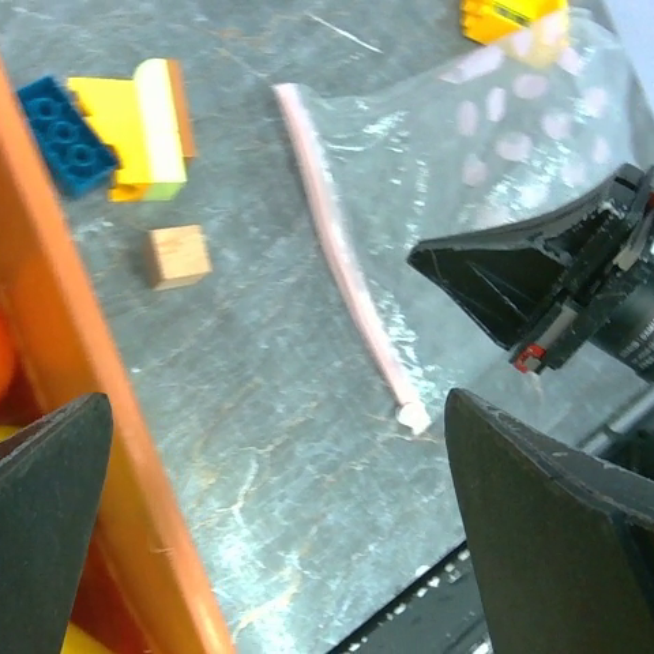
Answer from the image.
> How far across, left or right, is the small wooden block @ (175, 248) from the jaws?
left 59 mm
> Question for the scene: gripper goes 100 mm ahead in its facing direction — is the small wooden block @ (175, 248) still beyond it?
yes
